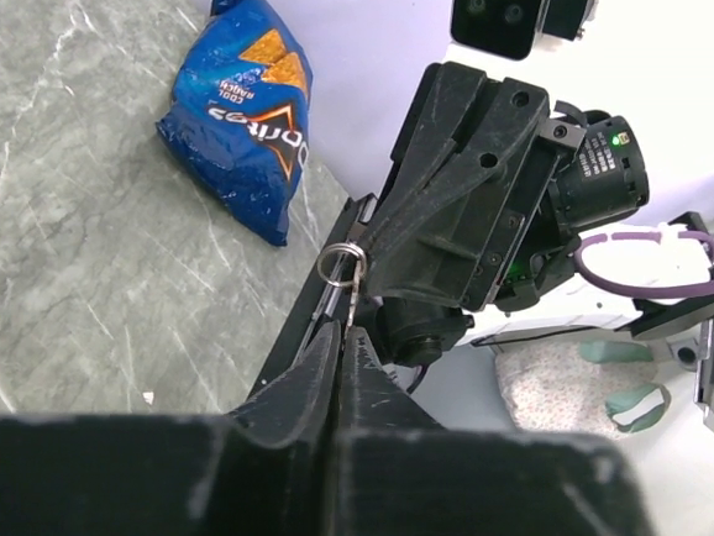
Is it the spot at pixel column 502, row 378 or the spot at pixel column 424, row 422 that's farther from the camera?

The spot at pixel column 502, row 378

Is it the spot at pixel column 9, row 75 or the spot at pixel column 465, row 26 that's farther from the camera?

The spot at pixel column 9, row 75

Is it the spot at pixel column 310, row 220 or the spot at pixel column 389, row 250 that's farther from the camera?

The spot at pixel column 310, row 220

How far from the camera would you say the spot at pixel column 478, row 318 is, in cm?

~45.7 centimetres

